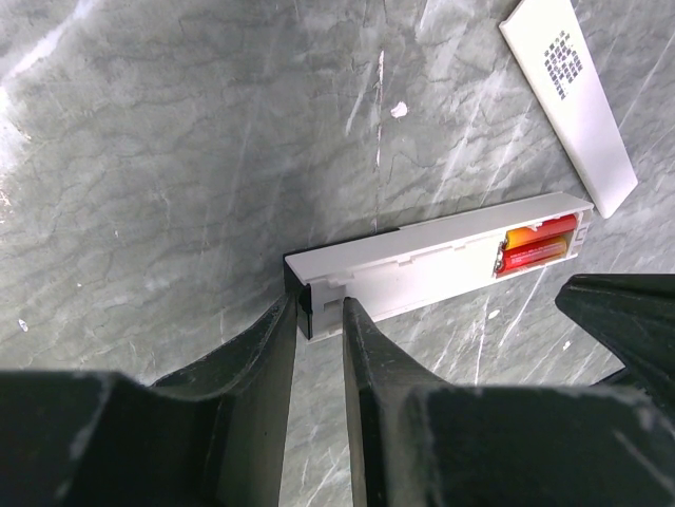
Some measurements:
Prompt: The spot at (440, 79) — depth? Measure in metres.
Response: 0.153 m from the camera.

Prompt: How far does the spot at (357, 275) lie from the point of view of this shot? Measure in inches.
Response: 5.7 in.

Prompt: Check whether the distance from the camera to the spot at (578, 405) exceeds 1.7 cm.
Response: Yes

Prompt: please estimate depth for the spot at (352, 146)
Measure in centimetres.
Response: 14.9 cm.

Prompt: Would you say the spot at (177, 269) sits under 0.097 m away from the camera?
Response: No

